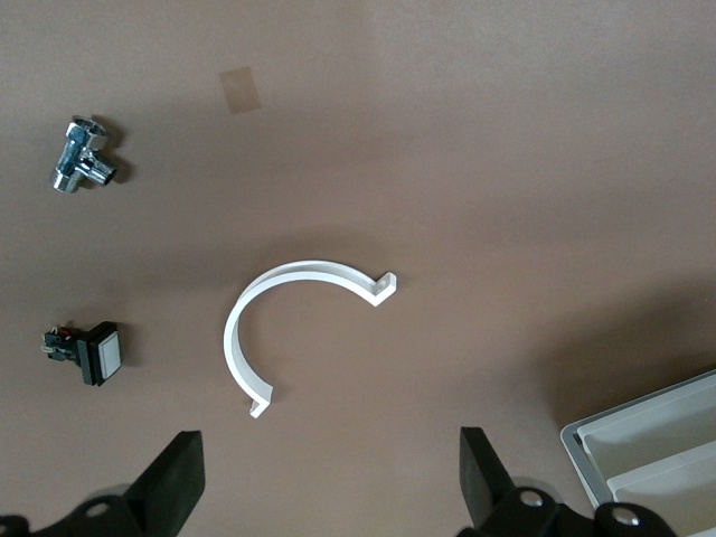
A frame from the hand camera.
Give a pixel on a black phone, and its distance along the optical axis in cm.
I don't see a black phone.
Where in the image do you see a small black switch, and how far from the camera (in cm)?
(90, 354), 38 centimeters
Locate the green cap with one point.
I don't see any green cap in this image.
